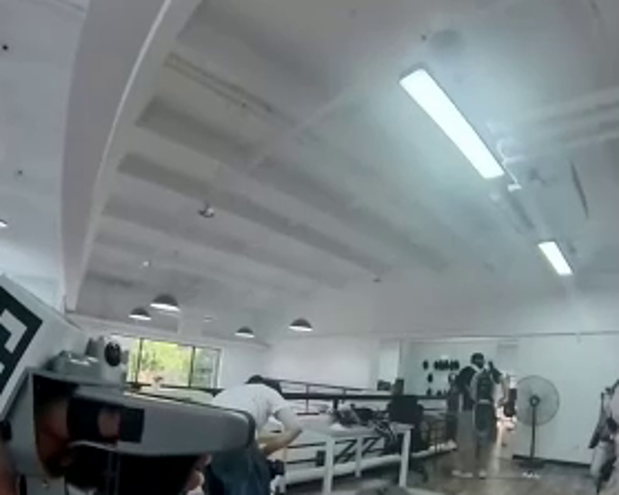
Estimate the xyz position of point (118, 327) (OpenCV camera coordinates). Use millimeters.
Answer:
(-3433, 1268, 5656)

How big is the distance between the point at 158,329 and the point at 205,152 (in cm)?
335.6

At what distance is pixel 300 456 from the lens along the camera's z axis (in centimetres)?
326.7

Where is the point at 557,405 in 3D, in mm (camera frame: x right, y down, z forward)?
(3660, 2234, 3687)

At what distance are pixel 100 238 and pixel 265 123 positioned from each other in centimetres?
412.8

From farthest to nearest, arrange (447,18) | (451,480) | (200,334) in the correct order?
(200,334) > (451,480) > (447,18)

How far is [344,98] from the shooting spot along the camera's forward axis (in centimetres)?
266.8

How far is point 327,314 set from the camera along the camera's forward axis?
5.536 metres

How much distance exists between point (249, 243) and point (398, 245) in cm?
234.9

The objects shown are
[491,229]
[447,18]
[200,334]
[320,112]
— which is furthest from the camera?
[200,334]

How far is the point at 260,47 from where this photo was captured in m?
2.432

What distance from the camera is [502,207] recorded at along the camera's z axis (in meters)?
2.728

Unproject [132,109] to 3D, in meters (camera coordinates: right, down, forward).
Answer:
(-1.649, -1.300, 3.045)

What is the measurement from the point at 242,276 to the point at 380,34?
449.5cm

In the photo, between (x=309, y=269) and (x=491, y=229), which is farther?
(x=309, y=269)

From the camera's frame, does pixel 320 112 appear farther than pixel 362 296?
No

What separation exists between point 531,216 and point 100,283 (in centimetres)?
707.5

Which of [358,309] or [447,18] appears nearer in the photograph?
[447,18]

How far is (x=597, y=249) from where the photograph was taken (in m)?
3.480

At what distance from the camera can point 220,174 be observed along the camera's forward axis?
4.201m

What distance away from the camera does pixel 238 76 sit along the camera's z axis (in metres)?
2.749

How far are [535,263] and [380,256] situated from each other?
102.89 inches

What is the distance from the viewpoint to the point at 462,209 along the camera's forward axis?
389.5cm
